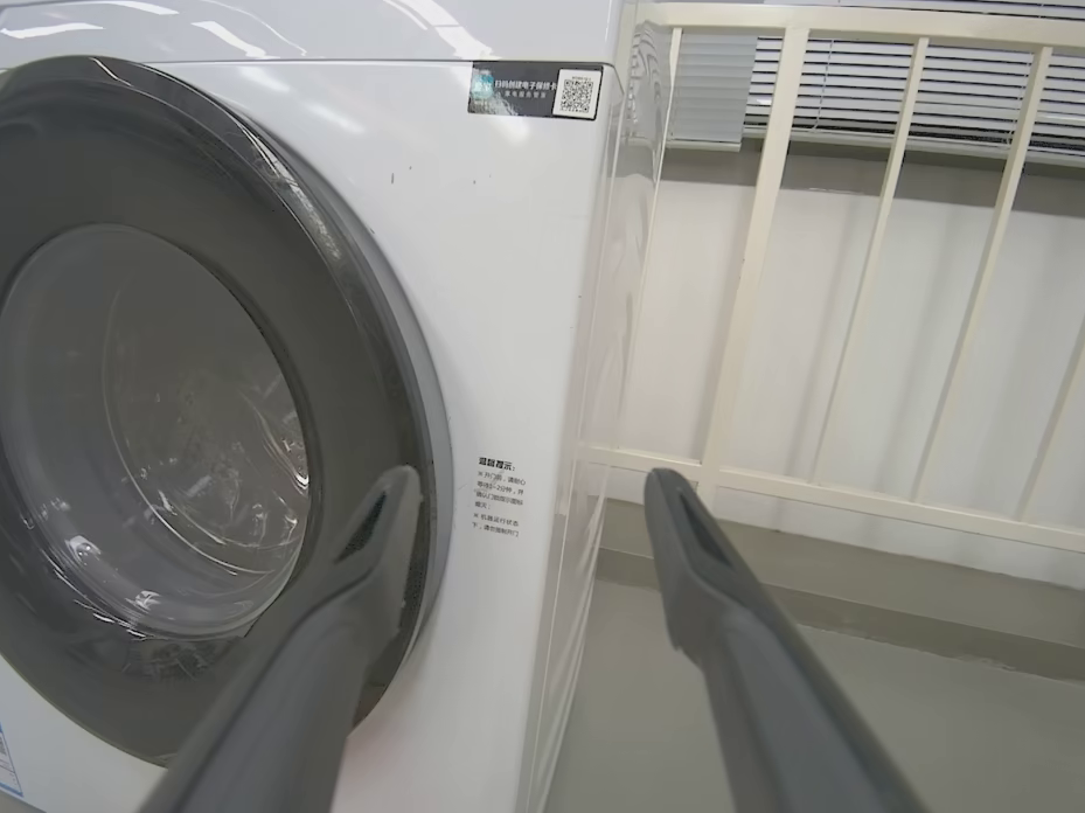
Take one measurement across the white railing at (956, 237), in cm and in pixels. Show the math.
Real size ≈ 89.7 cm
Edge pixels: (926, 524), (981, 15)
Size in the image = √((981 - 926)² + (524 - 15)²) = 512 px
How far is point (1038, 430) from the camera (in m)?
1.128
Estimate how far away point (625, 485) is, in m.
1.306
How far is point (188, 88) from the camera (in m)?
0.292
